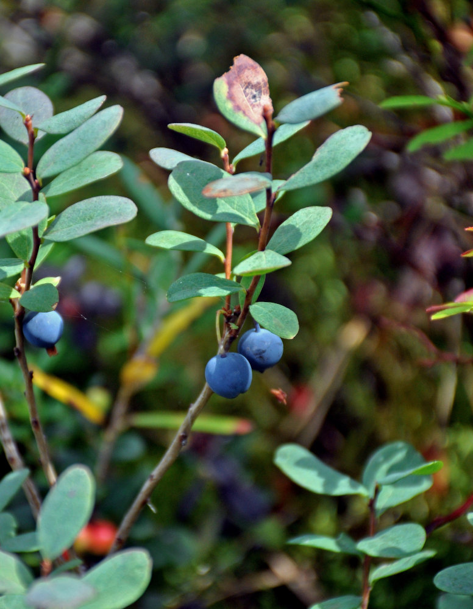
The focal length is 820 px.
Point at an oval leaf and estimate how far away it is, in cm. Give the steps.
Position in the image: (314, 472)
Edges: (275, 454), (366, 495)
Size in pixels = √((366 - 275)² + (495 - 454)²) = 100 px
Real size ≈ 2.0 cm
Depth = focal length · real size / size in pixels = 820 · 2.0 / 100 = 16.4 cm
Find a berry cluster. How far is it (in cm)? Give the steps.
Position in the image: (243, 362)
Edges: (211, 388), (277, 335)
Size in pixels = √((277 - 211)² + (388 - 335)²) = 85 px
Real size ≈ 1.5 cm
Depth = focal length · real size / size in pixels = 820 · 1.5 / 85 = 14.5 cm
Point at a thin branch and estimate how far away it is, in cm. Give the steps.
Position in the image: (161, 468)
Edges: (110, 552), (209, 388)
Size in pixels = √((209 - 110)² + (552 - 388)²) = 192 px
Real size ≈ 3.5 cm
Depth = focal length · real size / size in pixels = 820 · 3.5 / 192 = 14.9 cm
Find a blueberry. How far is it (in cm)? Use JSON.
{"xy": [228, 374], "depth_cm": 13.9}
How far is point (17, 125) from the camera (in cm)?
13.8
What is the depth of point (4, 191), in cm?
13.8
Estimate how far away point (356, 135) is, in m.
0.125
